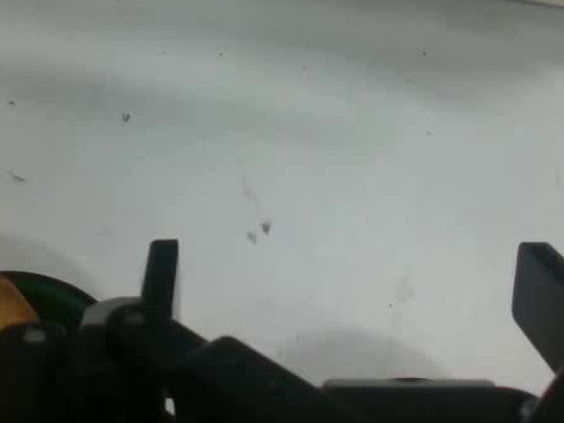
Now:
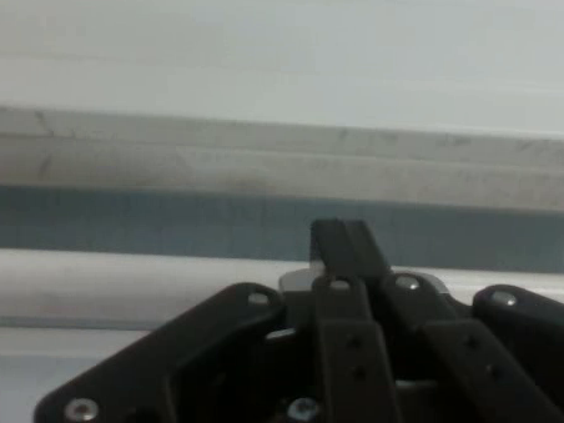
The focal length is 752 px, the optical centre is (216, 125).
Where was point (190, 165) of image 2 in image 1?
out of view
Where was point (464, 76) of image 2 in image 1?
out of view
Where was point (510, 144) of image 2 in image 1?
out of view
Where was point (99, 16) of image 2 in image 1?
out of view
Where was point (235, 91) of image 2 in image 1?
out of view
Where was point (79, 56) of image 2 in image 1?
out of view
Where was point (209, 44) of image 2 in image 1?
out of view
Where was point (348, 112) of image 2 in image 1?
out of view
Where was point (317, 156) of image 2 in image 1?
out of view
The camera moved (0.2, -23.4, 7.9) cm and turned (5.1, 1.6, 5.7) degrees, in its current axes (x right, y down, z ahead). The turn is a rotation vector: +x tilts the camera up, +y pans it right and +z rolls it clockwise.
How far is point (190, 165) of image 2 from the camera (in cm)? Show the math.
In image 1: out of view, so can't triangulate
Estimated depth ≈ 25.8 cm
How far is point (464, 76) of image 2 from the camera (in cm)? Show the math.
In image 1: out of view, so can't triangulate
Estimated depth ≈ 25.6 cm
